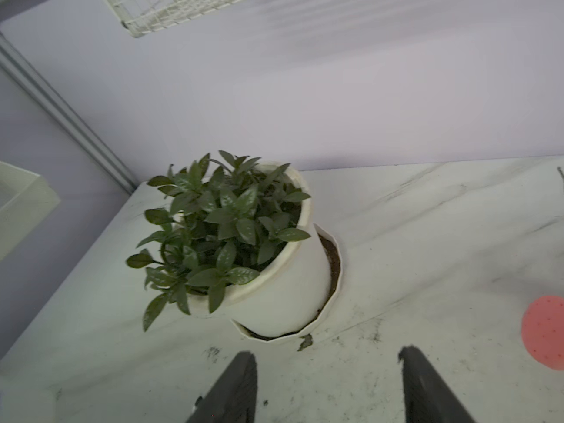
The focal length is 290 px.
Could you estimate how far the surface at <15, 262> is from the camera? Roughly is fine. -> 618mm.
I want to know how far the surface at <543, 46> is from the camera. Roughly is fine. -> 273mm.
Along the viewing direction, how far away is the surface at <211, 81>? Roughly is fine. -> 483mm.
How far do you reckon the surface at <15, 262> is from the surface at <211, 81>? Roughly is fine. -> 483mm.
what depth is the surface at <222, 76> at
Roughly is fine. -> 468mm.
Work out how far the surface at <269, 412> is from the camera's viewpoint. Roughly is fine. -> 326mm.
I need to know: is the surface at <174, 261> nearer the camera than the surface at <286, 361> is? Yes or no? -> Yes.
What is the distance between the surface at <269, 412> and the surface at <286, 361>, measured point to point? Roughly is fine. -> 48mm.
